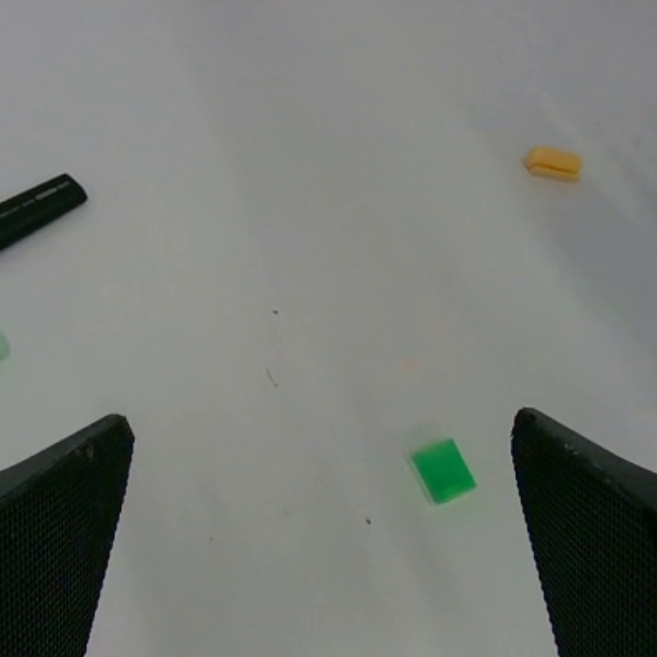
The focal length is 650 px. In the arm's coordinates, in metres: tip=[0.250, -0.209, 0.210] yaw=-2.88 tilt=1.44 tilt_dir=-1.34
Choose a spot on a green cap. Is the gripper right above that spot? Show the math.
Green cap: pixel (441, 468)
Spot straight below the gripper: (234, 598)
Offset right in the picture ≈ 0.110 m
Offset up in the picture ≈ 0.072 m
Picture right, in the arm's axes = (cos(yaw), sin(yaw)) = (cos(-2.88), sin(-2.88)) = (-0.966, -0.259)
Picture up, in the arm's axes = (-sin(yaw), cos(yaw)) = (0.259, -0.966)
Move = offset right × picture right + offset up × picture up = 0.110 × (-0.966, -0.259) + 0.072 × (0.259, -0.966) = (-0.088, -0.098) m
Target = tip + move = (0.250, -0.209) + (-0.088, -0.098) = (0.162, -0.307) m
Length of the move = √((-0.088)² + (-0.098)²) = 0.132 m
Lined up (within 0.02 m)? 0.132 ≥ 0.02, so no
